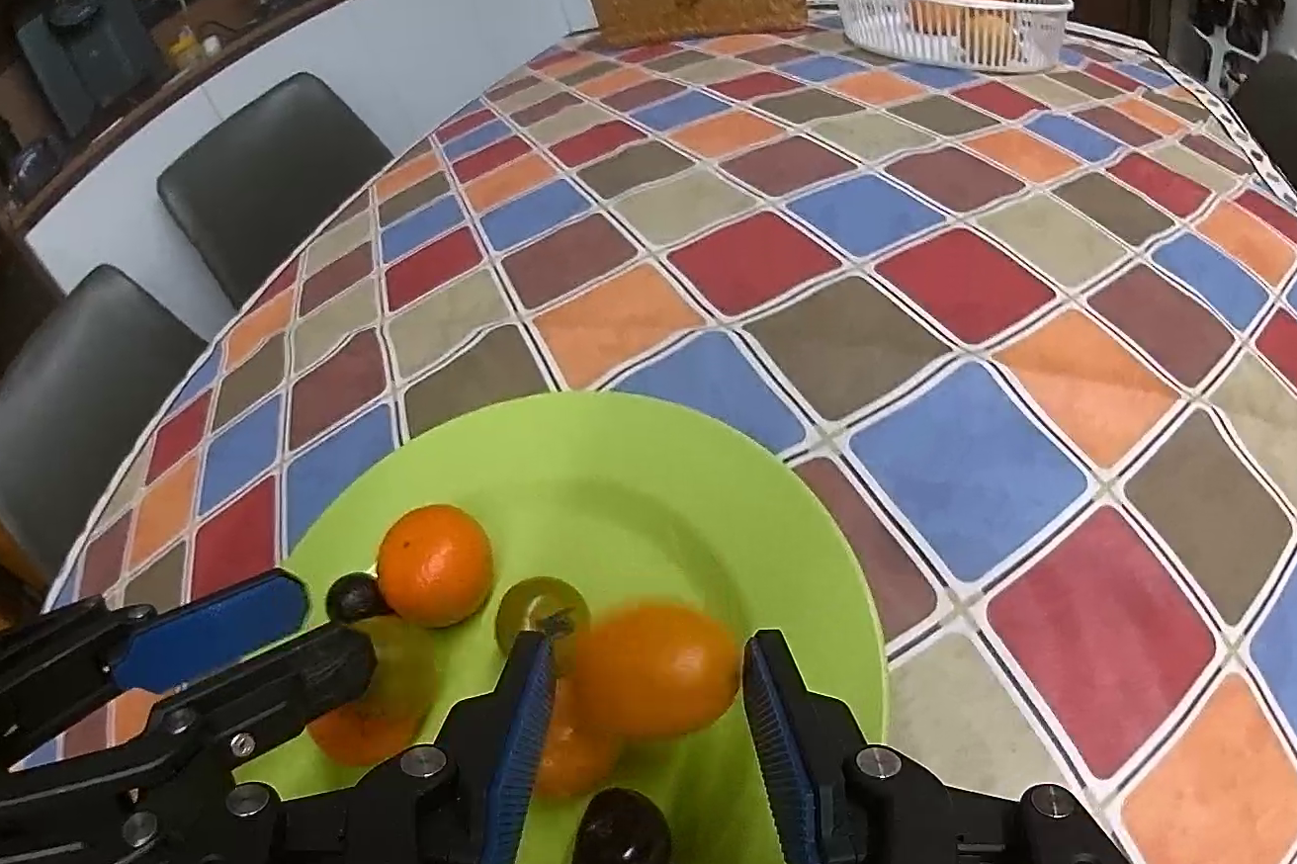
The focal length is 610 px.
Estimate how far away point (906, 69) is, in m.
0.415
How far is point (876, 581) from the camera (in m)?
0.175
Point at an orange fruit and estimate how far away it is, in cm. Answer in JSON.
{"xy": [433, 558], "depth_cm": 17.6}
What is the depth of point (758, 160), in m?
0.344
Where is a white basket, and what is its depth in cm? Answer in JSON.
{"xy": [1015, 35], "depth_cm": 36.3}
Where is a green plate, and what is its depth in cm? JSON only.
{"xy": [620, 494], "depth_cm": 20.3}
